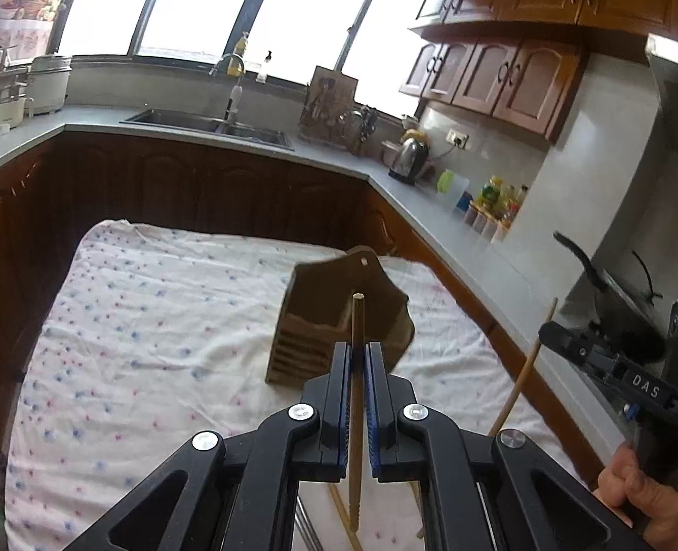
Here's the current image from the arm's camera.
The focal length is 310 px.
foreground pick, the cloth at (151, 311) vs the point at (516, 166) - the cloth at (151, 311)
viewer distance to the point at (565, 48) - 26.4 inches
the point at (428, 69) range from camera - 57.0 inches
